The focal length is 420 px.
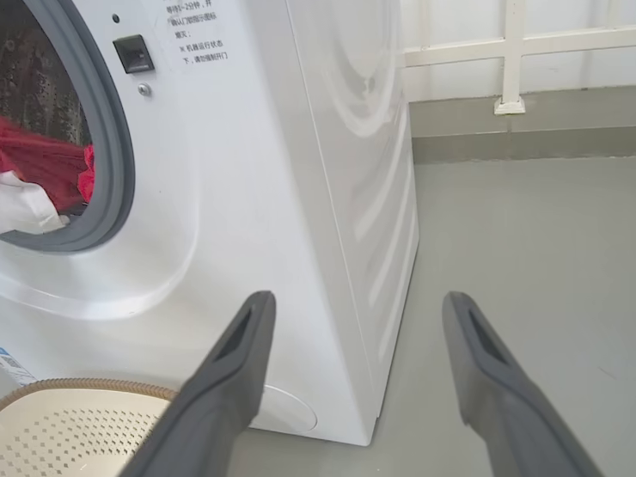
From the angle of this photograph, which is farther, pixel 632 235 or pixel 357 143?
pixel 632 235

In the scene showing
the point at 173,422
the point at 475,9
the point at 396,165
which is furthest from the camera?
the point at 475,9

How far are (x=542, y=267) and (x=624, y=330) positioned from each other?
0.156m

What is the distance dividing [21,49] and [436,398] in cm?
71.4

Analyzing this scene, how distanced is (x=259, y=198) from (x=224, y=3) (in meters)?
0.120

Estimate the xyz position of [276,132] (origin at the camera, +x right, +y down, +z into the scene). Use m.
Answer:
(-0.025, -0.064, 0.258)

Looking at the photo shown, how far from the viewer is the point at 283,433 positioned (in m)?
0.537

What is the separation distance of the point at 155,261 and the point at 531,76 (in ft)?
3.357

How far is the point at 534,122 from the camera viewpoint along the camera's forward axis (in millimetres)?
929

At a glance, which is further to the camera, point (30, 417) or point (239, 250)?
point (30, 417)

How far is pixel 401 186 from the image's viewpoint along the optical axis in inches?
23.56

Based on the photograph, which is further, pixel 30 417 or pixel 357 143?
pixel 30 417

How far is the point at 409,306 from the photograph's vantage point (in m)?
0.660

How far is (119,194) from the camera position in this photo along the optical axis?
35.8 centimetres

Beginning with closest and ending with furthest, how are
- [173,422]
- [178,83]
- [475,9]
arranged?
[173,422], [178,83], [475,9]

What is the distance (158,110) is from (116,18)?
59mm

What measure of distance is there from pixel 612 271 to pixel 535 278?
115 millimetres

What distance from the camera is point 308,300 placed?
343 mm

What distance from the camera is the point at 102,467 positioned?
1.828 ft

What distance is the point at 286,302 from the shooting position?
1.154 ft

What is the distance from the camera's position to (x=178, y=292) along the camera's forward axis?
38.9cm

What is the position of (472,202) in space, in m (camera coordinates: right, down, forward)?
(0.319, -0.075, 0.856)

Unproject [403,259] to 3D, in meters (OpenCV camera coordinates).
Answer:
(0.129, 0.031, 0.633)
